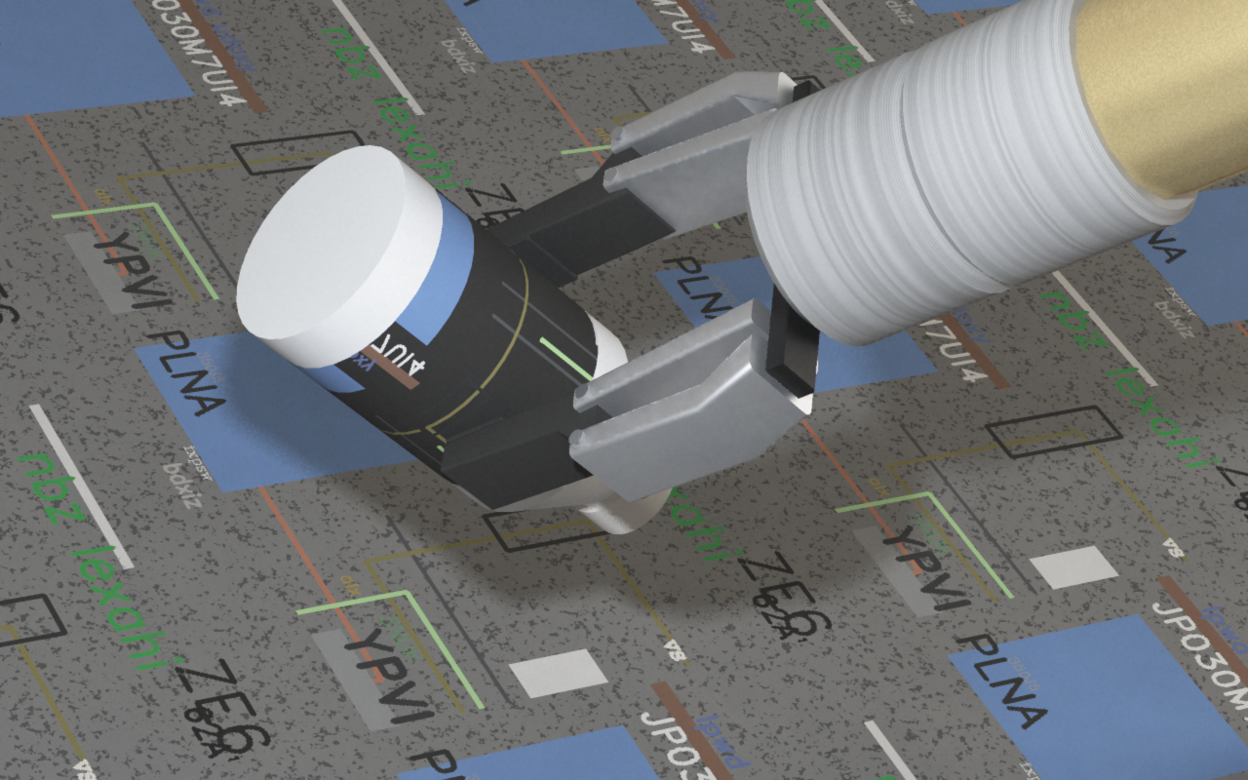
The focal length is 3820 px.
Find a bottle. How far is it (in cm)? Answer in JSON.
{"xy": [421, 317], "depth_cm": 101.7}
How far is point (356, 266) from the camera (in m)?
1.012
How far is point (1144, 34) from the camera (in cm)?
91.8
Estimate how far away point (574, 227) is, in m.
1.066
